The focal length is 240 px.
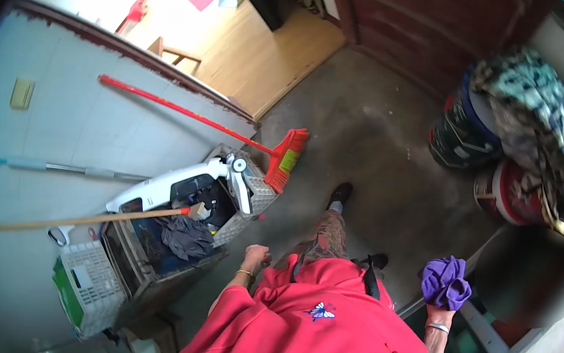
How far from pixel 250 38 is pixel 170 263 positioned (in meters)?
1.535

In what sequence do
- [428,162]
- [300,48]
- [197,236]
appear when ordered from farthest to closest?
[300,48] > [197,236] > [428,162]

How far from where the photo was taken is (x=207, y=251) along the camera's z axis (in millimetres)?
1242

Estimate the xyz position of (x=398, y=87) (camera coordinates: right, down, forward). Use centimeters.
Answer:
(63.4, -52.9, 117.7)

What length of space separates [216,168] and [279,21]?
1.209 metres

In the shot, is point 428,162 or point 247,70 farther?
point 247,70

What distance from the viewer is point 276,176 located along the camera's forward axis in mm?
1311

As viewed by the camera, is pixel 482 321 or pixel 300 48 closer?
pixel 482 321

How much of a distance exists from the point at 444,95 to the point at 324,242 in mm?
984

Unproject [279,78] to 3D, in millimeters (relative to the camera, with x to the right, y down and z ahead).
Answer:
(-36, -626, 1447)

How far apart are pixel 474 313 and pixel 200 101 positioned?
4.611 ft

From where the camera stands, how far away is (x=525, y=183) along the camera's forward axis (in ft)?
1.246

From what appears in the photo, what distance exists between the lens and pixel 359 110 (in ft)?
4.151

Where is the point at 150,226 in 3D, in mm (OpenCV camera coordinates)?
(-733, 243, 1145)

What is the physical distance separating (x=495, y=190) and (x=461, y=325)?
580 mm

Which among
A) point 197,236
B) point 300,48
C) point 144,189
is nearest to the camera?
point 144,189

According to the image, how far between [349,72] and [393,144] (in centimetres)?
51.4

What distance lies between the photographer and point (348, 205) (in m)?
1.190

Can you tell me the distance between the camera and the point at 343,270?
41.1 cm

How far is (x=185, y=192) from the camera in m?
0.981

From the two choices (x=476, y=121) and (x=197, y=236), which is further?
(x=197, y=236)

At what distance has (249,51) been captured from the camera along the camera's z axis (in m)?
1.502

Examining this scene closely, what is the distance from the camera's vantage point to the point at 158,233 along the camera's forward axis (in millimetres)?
1142
